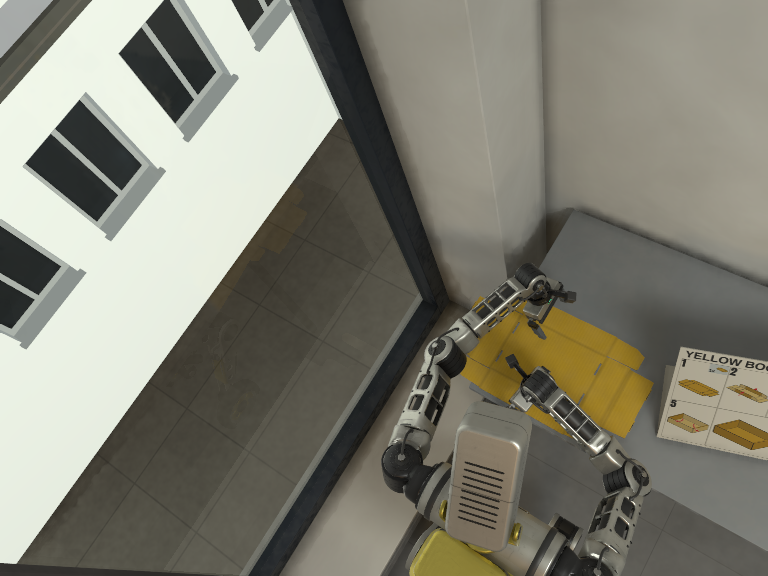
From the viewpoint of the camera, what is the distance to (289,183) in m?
10.759

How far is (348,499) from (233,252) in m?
8.281

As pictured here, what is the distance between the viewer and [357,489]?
7.982 feet

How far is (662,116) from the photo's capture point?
147.5 cm

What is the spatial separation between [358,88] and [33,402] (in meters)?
8.189

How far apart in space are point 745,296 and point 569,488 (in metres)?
0.987

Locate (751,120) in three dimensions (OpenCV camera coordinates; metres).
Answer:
(0.729, -0.332, 1.343)

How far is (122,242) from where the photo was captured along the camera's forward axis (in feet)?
27.417

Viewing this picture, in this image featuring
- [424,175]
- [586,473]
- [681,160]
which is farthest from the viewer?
[586,473]

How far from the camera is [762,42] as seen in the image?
1176mm

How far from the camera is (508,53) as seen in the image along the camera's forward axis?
1362mm

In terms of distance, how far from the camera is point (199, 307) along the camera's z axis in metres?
10.192

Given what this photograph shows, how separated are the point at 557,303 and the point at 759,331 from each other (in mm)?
510

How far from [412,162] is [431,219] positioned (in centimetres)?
30.3

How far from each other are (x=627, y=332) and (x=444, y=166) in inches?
26.40

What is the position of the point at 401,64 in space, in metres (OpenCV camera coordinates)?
(0.036, -0.461, 1.397)

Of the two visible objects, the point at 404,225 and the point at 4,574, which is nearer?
the point at 4,574

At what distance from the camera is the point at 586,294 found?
6.194 ft

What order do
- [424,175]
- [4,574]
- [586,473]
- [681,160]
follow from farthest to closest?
[586,473]
[424,175]
[681,160]
[4,574]

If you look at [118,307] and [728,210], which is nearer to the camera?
[728,210]

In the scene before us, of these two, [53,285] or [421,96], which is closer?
[421,96]

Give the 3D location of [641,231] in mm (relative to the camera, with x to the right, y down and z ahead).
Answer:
(734, -161, 1928)

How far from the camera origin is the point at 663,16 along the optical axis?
124.6 cm
